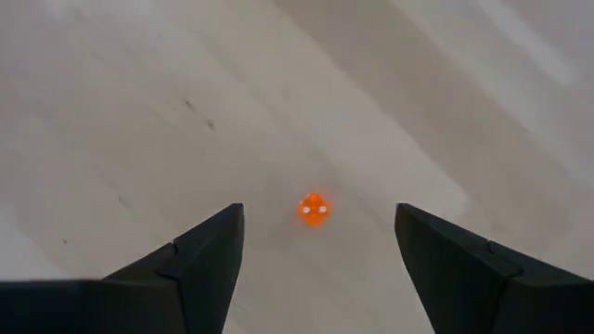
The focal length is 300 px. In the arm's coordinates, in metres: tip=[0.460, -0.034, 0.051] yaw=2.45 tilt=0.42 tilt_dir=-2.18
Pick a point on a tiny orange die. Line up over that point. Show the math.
Tiny orange die: at (315, 209)
Going straight down, the gripper lands at: (318, 205)
Offset right in the image ≈ -0.002 m
Offset up in the image ≈ -0.003 m
Image right, in the arm's axes = (cos(yaw), sin(yaw)) = (cos(2.45), sin(2.45)) = (-0.770, 0.638)
Image up, in the arm's axes = (-sin(yaw), cos(yaw)) = (-0.638, -0.770)
Move = offset right × image right + offset up × image up = -0.002 × (-0.770, 0.638) + (-0.003) × (-0.638, -0.770) = (0.003, 0.001) m
Target = tip + move = (0.460, -0.034) + (0.003, 0.001) = (0.463, -0.033) m
Distance to move = √(0.003² + 0.001²) = 0.003 m
Lined up to begin with (within 0.02 m)? 0.003 < 0.02, so yes
